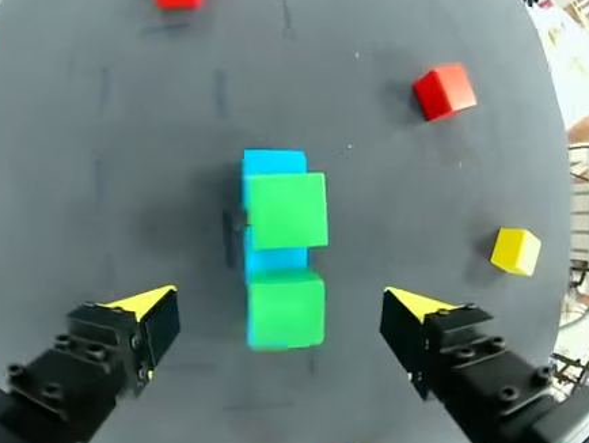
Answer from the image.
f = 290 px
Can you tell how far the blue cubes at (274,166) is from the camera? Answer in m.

about 0.138 metres

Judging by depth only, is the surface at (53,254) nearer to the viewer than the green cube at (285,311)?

no

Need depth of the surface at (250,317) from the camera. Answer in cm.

about 11.1 centimetres

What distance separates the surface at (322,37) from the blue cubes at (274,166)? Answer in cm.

about 10.8 centimetres

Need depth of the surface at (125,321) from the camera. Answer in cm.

about 6.9 centimetres

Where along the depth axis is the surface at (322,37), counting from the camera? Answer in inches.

about 6.6 inches

